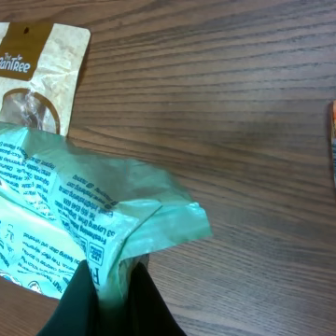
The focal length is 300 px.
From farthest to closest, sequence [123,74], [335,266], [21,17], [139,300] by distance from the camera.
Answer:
[21,17], [123,74], [335,266], [139,300]

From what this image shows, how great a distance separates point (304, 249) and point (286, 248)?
0.013m

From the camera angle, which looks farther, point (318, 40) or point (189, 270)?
point (189, 270)

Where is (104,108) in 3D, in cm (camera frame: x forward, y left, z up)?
(30.3, 6.6, 6.1)

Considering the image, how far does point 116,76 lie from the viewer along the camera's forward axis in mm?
293

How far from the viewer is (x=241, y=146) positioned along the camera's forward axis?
0.266m

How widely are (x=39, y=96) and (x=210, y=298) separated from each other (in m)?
0.262

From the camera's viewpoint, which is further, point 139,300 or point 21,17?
point 21,17

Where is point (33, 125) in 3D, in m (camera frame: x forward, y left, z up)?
(0.304, 0.143, 0.045)

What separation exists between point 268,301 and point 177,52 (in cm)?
23.2

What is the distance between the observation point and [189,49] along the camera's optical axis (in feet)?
0.874

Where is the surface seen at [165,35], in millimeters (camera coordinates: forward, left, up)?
(271, 3, 118)

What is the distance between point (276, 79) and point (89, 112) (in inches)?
6.96

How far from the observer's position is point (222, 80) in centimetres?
26.2

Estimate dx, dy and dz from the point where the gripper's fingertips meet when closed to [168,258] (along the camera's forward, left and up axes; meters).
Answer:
(0.212, -0.014, -0.055)

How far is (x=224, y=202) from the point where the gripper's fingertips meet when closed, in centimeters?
19.5

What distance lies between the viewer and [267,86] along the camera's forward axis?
0.252m

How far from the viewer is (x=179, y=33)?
26.7 cm

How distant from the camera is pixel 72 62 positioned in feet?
0.948

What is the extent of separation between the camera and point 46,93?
295mm

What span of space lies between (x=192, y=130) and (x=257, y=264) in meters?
0.130

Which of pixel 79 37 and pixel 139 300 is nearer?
pixel 139 300

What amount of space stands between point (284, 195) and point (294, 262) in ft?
0.188

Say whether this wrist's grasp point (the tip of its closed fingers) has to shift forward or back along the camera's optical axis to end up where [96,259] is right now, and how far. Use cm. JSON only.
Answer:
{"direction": "back", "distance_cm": 2.0}

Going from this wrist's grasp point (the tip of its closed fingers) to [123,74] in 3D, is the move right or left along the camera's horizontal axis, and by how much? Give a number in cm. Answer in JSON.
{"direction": "left", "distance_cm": 2.9}

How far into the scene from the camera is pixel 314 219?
0.257 meters

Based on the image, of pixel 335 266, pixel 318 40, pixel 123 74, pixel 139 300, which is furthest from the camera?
pixel 123 74
